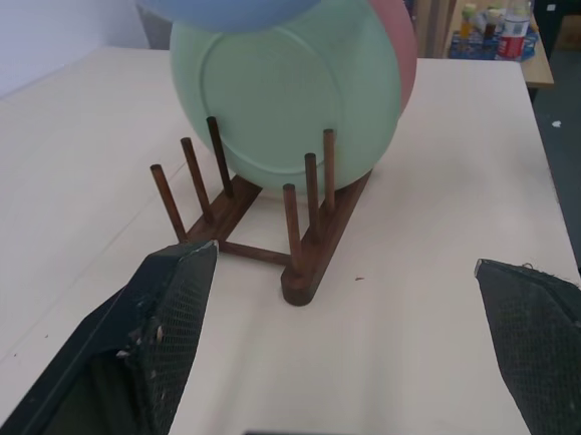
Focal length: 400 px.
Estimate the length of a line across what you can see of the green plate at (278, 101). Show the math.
True span: about 16.0 cm
Edges: (188, 116), (399, 83)
Apparent span = sqrt((399 - 188)^2 + (116 - 83)^2) = 214 px
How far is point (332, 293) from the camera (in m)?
0.276
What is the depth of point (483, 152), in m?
0.396
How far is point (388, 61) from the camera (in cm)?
25.6
